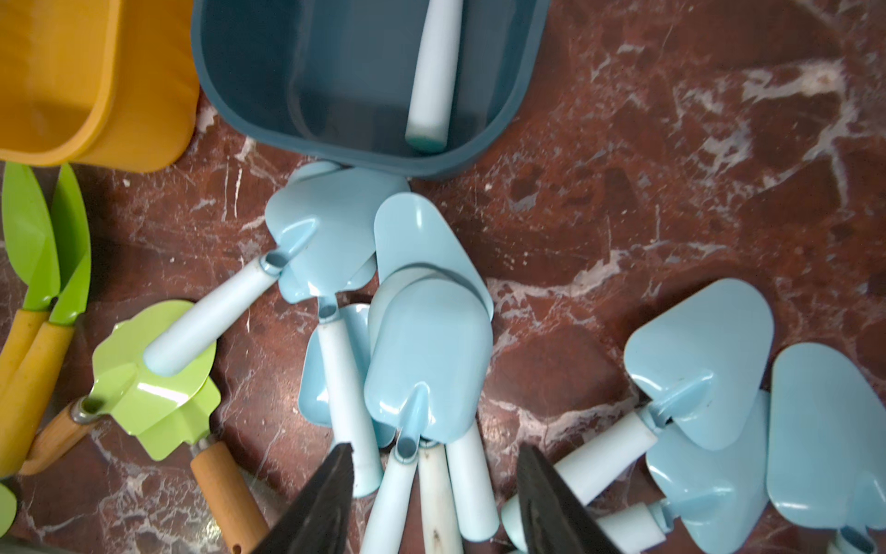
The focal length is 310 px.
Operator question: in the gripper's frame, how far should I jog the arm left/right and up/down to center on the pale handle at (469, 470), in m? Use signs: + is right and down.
[0.020, 0.094]
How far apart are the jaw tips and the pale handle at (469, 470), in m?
0.113
